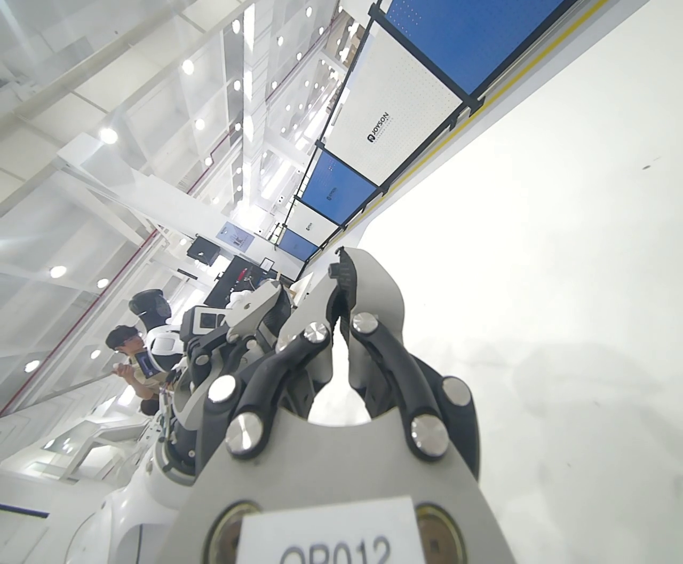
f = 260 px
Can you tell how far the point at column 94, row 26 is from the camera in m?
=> 4.16
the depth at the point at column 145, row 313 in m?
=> 1.48
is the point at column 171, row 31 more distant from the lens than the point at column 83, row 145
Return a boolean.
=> true
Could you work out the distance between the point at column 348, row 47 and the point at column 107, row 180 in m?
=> 6.98
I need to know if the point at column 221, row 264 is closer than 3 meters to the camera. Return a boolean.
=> false
